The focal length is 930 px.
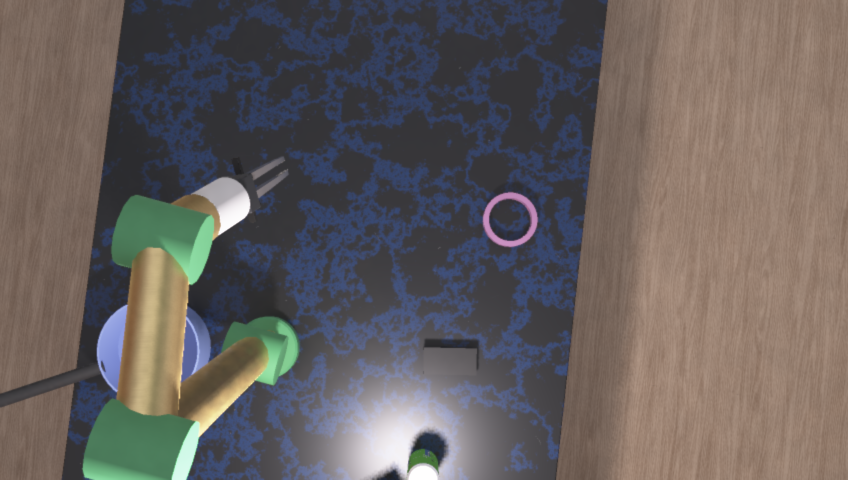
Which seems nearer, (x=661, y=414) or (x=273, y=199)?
(x=273, y=199)

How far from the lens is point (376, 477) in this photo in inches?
63.99

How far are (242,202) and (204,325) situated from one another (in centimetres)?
54.0

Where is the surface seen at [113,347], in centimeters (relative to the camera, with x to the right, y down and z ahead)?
(-53.8, 18.6, 160.7)

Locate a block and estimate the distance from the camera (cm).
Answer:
(450, 360), 160.7 cm

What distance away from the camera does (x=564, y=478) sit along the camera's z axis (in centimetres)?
225.0

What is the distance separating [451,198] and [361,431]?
440 millimetres

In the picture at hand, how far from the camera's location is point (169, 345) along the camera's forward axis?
0.969m

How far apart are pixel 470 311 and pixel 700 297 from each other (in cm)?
86.7

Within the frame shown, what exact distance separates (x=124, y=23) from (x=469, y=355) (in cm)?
85.2

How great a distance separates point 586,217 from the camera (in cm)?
227.7

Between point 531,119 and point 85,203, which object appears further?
point 85,203

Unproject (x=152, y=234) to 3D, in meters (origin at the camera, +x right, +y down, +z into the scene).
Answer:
(-0.296, -0.006, 1.013)

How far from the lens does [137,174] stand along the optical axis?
1.647 m

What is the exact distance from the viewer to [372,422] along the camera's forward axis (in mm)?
1630

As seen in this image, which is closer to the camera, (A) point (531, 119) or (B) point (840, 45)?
(A) point (531, 119)

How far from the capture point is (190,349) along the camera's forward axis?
5.347ft

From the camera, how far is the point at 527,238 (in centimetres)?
162.0
